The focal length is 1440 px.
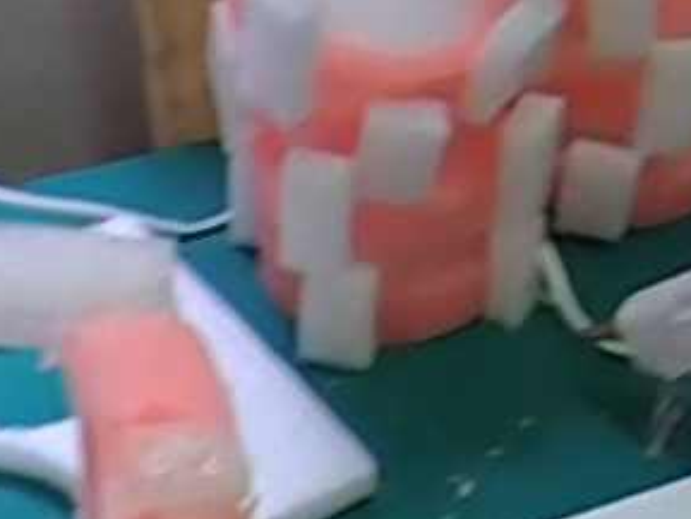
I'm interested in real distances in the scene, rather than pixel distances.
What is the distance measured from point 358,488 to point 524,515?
0.185 ft

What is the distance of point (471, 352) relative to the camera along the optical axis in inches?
22.18

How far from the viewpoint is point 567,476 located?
19.84 inches

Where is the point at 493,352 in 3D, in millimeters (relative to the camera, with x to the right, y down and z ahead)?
(58, 36, 565)

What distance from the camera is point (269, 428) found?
50.1 centimetres

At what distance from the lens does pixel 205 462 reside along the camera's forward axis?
29.1 centimetres

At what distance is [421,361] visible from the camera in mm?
559

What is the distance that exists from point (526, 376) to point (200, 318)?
0.417 ft

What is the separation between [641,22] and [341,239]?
0.501ft

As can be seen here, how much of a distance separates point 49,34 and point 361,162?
29.5cm

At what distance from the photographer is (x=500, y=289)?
563 mm

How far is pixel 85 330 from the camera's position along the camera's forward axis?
0.354 meters

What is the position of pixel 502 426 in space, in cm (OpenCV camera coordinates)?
(5.8, 6.1, 52.9)

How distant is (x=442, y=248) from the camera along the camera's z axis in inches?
21.35

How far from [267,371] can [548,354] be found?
11.5cm

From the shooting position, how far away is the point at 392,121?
491 mm

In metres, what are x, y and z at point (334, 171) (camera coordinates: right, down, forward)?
(-0.004, -0.031, 0.509)

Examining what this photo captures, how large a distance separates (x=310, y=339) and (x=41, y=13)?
0.286 metres
